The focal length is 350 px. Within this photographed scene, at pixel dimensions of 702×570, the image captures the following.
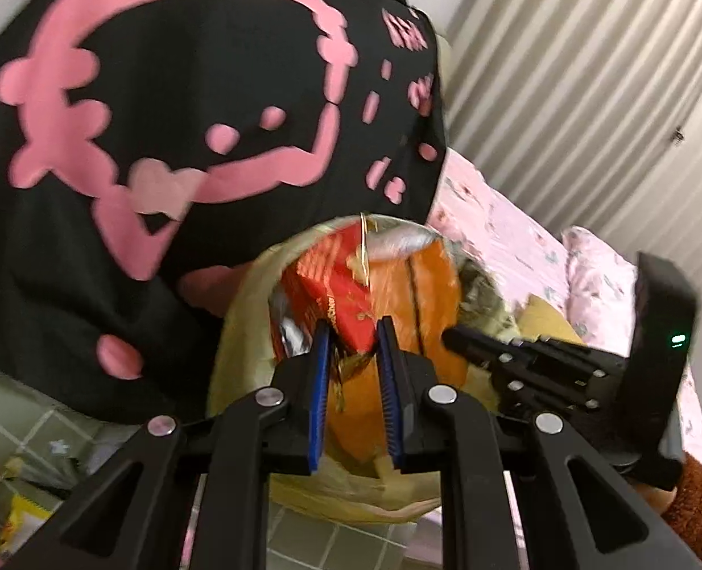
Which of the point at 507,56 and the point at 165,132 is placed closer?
the point at 165,132

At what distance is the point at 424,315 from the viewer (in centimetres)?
22.8

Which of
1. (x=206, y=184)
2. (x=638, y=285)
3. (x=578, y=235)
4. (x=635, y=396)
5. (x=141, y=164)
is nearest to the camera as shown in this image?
(x=635, y=396)

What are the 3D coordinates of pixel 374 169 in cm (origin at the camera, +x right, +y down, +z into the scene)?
(4.1, -20.1, 58.9)

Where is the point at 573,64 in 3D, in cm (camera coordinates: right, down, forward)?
(115.5, -109.3, 125.2)

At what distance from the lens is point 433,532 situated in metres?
0.28

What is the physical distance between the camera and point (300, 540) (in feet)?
0.75

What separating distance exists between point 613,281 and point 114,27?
1.72 m

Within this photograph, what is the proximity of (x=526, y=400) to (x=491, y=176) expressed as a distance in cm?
200.0

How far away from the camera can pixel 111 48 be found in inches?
5.10

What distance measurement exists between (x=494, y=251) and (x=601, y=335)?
1.650 feet

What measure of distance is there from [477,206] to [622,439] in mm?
1161

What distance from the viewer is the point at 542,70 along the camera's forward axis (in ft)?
4.43

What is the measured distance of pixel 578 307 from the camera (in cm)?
112.2

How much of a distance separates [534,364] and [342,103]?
0.28m

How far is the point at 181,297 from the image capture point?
30.1 centimetres

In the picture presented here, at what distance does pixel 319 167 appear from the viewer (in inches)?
12.63

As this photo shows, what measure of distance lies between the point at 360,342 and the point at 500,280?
1.08m

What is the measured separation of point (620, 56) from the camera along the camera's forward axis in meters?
1.09

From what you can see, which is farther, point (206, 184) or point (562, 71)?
point (562, 71)

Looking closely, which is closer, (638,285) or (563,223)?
(638,285)

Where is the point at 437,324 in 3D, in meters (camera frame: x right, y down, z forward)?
(0.058, 0.027, 0.232)

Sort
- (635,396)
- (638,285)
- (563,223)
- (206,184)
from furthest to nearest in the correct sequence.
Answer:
(563,223), (206,184), (638,285), (635,396)
